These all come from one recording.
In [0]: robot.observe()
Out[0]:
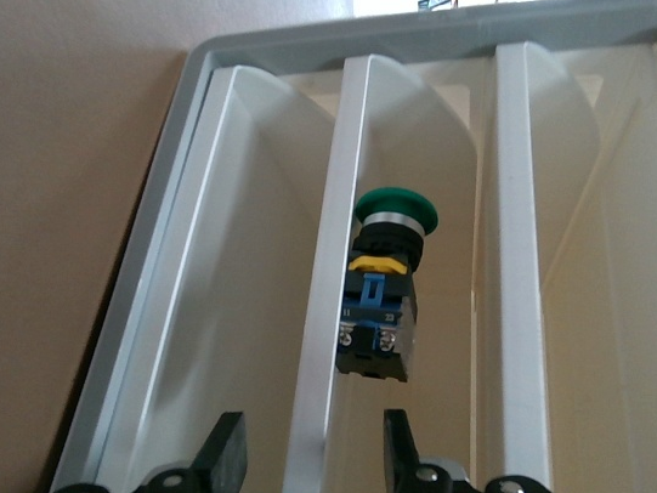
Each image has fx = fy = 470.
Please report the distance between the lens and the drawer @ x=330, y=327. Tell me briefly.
Looks like 16.5 centimetres.
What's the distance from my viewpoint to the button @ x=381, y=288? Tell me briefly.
I'd say 17.9 centimetres.
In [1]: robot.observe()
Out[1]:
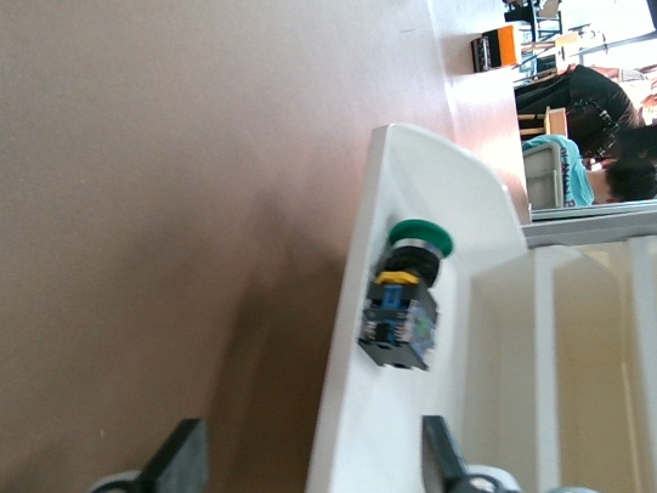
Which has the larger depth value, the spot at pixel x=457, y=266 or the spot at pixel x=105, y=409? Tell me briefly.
The spot at pixel x=457, y=266 is farther.
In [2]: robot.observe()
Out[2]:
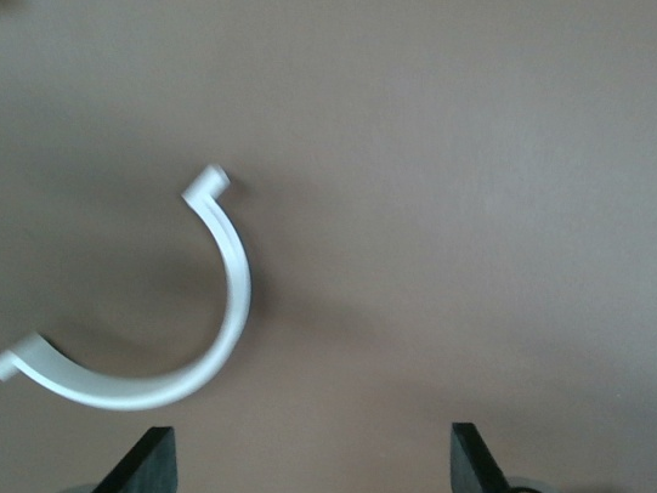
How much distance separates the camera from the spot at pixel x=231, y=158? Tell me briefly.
The depth is 29.6 centimetres.
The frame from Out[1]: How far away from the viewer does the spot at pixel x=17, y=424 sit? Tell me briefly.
Approximately 17.2 centimetres.
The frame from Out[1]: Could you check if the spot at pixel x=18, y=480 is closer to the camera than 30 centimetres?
yes
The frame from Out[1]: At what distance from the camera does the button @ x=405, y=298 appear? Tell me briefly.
It's roughly 23.1 centimetres from the lens.
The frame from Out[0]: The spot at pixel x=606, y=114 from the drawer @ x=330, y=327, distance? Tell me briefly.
Somewhere around 17.4 centimetres.
